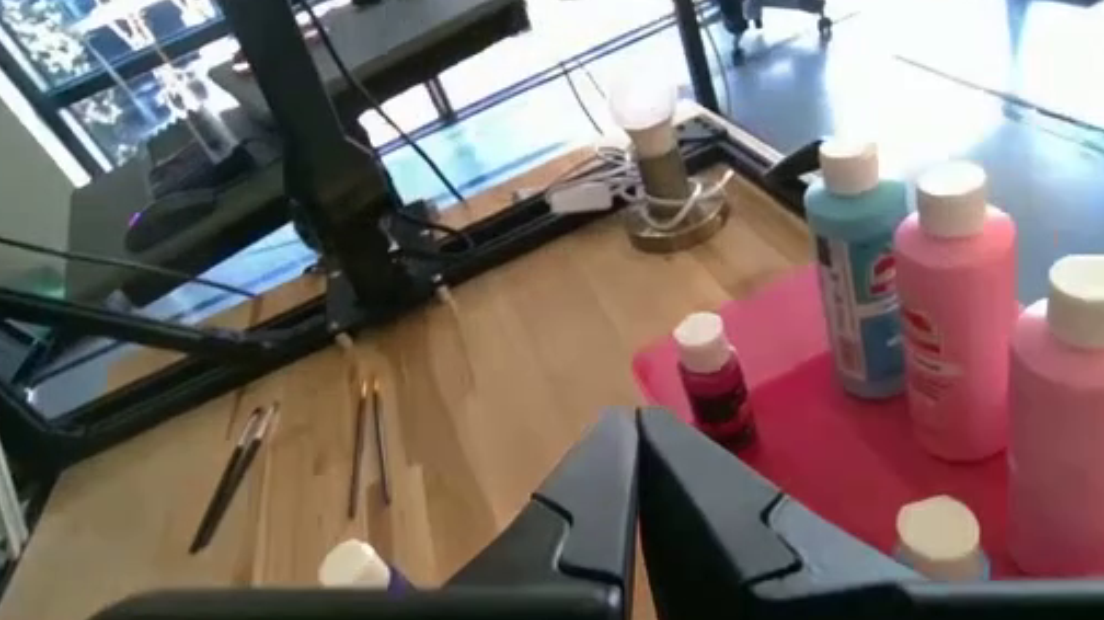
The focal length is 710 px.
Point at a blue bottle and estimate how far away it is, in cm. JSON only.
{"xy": [857, 202], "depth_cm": 35.2}
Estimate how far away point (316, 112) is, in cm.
57.8
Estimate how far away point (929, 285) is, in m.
0.314
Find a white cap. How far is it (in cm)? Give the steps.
Pixel: (1096, 307)
Opposite edges: (1097, 255), (1097, 347)
Size in the image = 347 - 255 = 92 px
True size ≈ 3.1 cm
Depth = focal length · true size / size in the image = 710 · 3.1 / 92 = 23.9 cm
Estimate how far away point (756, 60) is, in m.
3.127
